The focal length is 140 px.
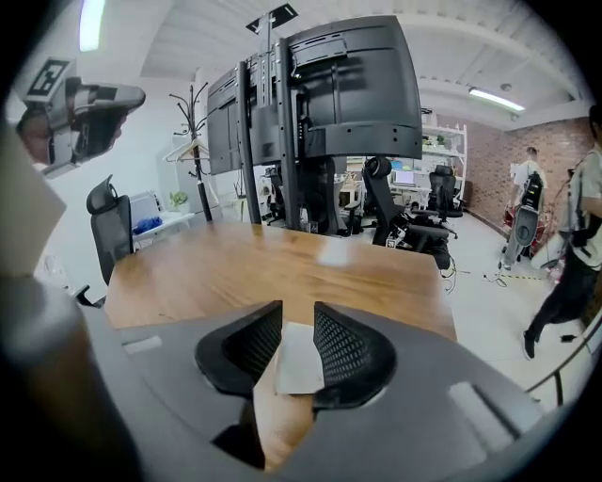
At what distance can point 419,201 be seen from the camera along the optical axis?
216.0 cm

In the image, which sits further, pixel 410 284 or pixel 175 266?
pixel 175 266

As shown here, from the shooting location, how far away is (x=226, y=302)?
214mm

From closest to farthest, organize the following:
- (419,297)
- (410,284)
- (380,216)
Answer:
(419,297), (410,284), (380,216)

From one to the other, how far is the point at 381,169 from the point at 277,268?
0.950m

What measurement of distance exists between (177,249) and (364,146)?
0.735 meters

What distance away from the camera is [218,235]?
509mm

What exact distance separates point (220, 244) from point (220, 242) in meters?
0.016

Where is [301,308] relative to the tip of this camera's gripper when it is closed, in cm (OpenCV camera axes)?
(0.8, 5.7, 9.5)

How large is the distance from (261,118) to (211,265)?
2.003ft

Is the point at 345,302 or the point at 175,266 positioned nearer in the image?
the point at 345,302

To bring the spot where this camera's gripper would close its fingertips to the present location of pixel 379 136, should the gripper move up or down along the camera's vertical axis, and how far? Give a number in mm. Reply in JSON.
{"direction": "up", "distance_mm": 363}

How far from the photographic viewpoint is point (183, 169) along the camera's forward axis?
1052 mm

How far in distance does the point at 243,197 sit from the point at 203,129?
108.8 cm

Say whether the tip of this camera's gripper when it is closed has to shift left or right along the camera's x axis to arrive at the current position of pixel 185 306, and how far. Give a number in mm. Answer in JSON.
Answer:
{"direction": "left", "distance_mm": 204}

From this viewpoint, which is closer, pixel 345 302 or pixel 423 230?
pixel 345 302

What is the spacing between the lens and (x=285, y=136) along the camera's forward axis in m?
0.398

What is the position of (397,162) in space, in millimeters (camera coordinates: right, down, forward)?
(1811, -1385, 2180)

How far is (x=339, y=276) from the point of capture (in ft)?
0.852

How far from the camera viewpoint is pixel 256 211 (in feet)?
1.959

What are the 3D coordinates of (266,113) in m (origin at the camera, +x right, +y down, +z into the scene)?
(-0.144, -0.513, 0.474)

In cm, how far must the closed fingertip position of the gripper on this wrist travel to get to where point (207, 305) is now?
19.9

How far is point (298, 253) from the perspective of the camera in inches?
13.70

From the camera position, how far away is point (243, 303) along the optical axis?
0.213 meters

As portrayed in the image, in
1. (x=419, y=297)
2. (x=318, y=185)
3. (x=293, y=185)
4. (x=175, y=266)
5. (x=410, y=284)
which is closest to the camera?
(x=419, y=297)

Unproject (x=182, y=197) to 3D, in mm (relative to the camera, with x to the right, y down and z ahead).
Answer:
(-884, -288, 849)

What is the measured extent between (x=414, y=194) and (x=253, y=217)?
3.081 metres
